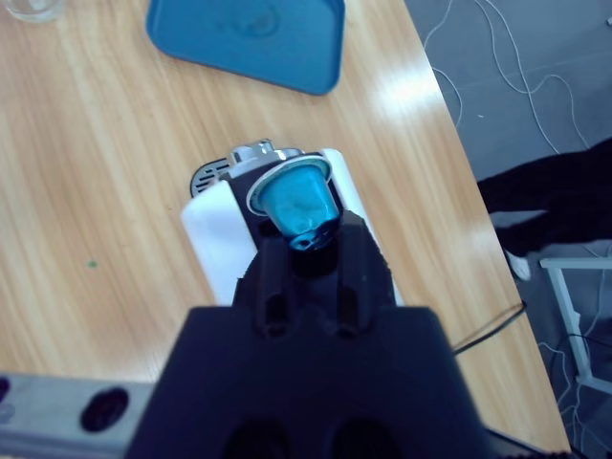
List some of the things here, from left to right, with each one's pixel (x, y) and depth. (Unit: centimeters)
- blue tray: [296, 45], 37.8 cm
- white metal stool: [571, 318], 152.6 cm

